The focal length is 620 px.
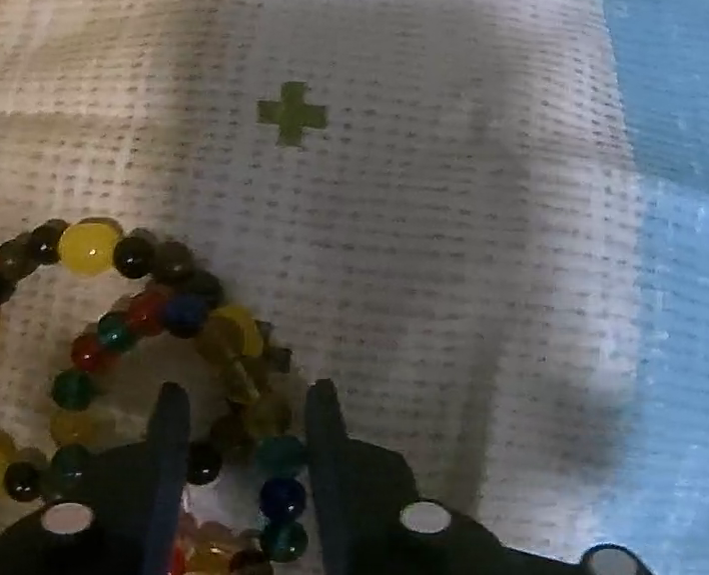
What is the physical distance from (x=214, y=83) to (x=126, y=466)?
0.316ft

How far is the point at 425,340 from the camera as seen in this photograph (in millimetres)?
128

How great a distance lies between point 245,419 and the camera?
12.3 cm

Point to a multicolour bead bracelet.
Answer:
(157, 324)

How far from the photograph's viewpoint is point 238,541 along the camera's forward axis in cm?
11.9

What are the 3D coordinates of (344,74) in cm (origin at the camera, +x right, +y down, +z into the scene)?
(-0.1, -5.2, 14.4)

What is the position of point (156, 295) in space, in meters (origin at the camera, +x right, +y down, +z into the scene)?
(-0.041, 0.002, 0.124)

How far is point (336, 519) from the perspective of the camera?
0.274 feet

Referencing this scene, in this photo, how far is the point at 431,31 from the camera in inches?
5.81

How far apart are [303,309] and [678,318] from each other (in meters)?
0.088

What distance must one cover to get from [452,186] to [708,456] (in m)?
0.089

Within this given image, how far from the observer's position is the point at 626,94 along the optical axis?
0.477 ft

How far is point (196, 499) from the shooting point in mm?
120

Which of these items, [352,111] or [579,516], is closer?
[579,516]

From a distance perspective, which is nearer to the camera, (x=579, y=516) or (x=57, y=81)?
(x=579, y=516)

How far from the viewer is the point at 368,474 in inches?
3.55

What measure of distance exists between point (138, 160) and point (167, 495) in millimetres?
85

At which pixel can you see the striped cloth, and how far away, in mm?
[459, 53], 146 mm
